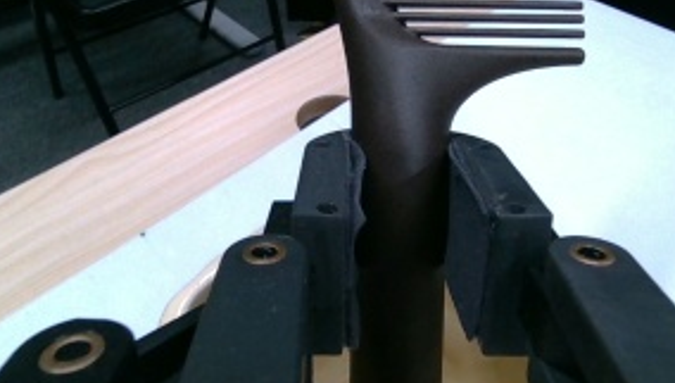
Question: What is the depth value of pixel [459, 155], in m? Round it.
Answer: Depth: 0.10 m.

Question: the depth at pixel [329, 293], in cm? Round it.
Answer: Depth: 8 cm.

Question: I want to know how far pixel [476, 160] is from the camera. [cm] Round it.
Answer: Somewhere near 10 cm.

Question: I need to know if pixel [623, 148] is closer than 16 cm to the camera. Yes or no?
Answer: no

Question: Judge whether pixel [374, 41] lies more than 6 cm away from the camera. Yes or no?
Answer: yes

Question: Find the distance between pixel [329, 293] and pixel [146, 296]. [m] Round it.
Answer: Looks like 0.18 m.

